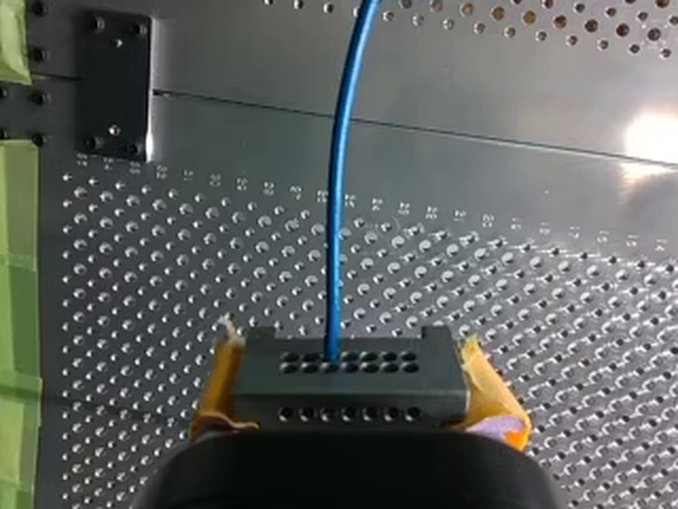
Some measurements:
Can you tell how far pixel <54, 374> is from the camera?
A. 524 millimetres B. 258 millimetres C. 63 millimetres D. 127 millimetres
A
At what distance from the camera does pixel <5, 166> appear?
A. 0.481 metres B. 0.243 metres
A
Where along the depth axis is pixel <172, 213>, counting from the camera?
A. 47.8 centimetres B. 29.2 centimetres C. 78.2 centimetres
A
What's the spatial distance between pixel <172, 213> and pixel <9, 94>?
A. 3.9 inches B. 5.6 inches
B
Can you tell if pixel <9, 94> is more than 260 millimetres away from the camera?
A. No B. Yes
B
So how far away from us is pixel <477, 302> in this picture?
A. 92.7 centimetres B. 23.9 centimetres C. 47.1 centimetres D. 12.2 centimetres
C
